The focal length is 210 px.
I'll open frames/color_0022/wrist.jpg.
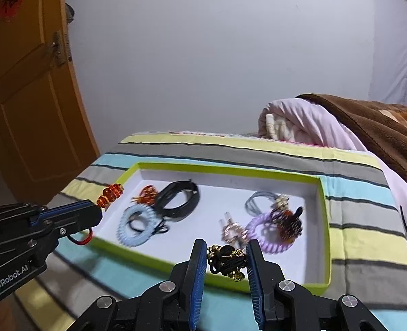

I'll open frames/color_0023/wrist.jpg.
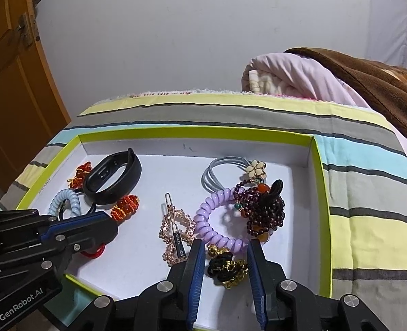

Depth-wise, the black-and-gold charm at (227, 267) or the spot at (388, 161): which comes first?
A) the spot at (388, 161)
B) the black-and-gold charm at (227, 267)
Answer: B) the black-and-gold charm at (227, 267)
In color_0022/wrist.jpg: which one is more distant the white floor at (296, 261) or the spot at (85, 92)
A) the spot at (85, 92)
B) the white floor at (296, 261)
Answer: A) the spot at (85, 92)
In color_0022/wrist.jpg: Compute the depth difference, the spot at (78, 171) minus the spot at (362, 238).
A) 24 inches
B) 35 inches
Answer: B) 35 inches
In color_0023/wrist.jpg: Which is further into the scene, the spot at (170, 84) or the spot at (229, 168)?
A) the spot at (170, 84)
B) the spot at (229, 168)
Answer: A) the spot at (170, 84)
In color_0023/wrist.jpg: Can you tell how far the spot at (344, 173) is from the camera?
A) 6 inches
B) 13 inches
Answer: A) 6 inches
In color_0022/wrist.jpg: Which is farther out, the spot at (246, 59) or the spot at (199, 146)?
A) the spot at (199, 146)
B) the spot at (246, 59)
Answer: B) the spot at (246, 59)
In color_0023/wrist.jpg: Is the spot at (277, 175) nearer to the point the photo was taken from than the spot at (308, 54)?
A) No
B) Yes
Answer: B) Yes
